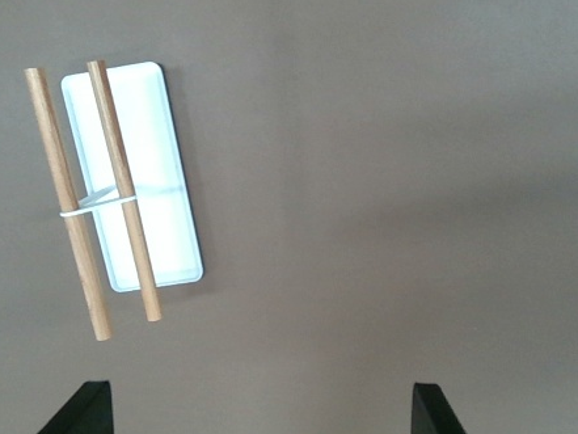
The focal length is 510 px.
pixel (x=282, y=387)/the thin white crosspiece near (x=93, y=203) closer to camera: The thin white crosspiece near (x=93, y=203)
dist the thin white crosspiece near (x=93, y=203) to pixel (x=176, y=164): 12 cm
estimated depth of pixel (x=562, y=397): 61 cm
